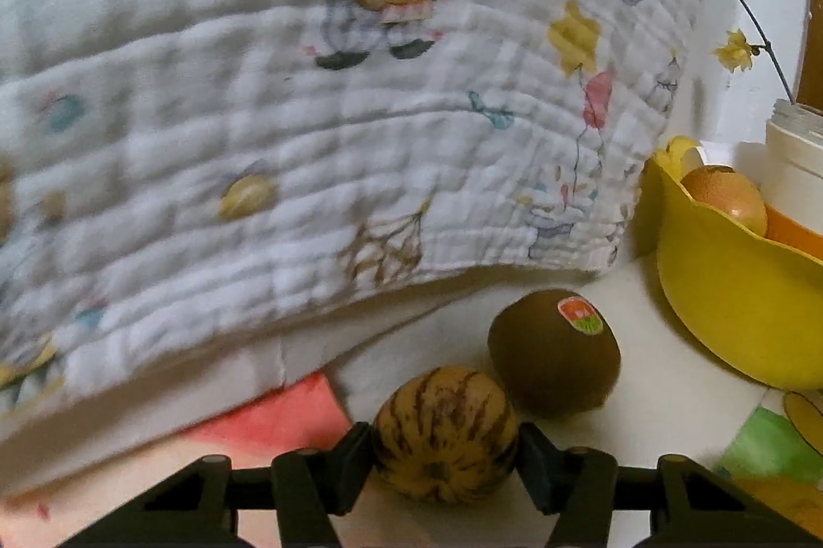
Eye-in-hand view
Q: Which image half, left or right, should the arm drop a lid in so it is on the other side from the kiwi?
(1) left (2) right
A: (1)
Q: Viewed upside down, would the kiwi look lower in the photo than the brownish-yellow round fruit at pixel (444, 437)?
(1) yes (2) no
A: (1)
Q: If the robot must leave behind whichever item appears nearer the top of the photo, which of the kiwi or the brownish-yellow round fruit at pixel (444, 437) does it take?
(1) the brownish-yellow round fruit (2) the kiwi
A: (1)
